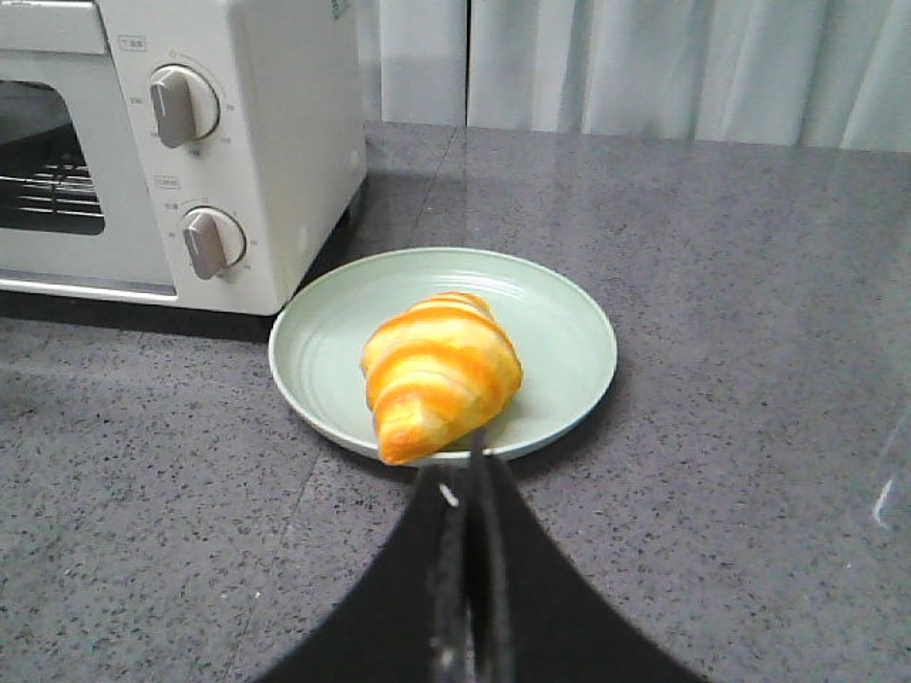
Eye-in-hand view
<question>20 cm: is the bread wider than that?</question>
<answer>No.</answer>
<question>Can you tell me which is farther away, the bread or the plate?</question>
<answer>The plate.</answer>
